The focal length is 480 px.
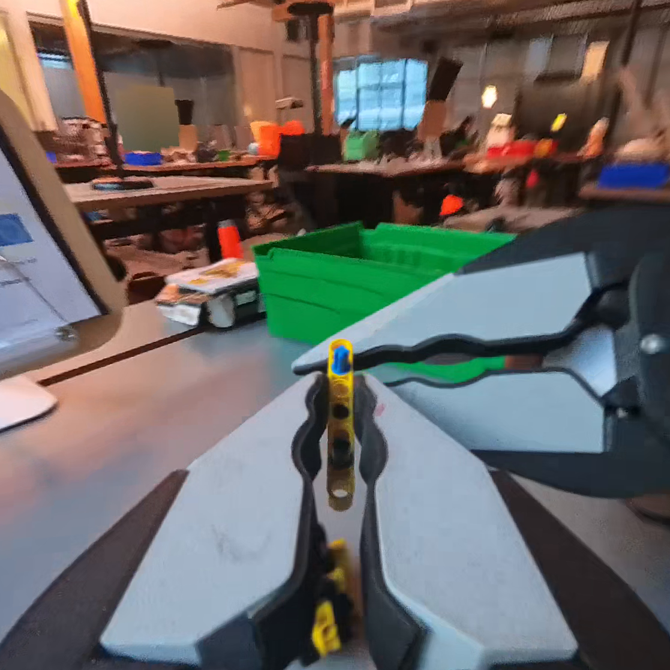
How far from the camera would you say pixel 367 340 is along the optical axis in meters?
0.16

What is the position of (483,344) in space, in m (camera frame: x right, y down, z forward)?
(0.048, 0.005, 0.156)

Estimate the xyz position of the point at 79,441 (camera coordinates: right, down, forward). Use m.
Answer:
(-0.198, 0.086, 0.372)

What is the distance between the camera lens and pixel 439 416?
152mm

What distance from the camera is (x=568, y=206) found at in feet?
16.72

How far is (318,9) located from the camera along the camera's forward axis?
197.55 inches

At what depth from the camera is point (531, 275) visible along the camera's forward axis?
0.16 meters

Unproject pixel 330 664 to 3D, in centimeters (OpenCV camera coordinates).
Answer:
(-0.1, 14.5, 18.8)

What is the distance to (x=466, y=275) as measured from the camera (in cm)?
16.3

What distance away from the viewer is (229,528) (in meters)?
0.08

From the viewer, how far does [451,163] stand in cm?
375.0

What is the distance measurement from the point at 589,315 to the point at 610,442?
0.04 metres

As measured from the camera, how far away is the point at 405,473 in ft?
0.29
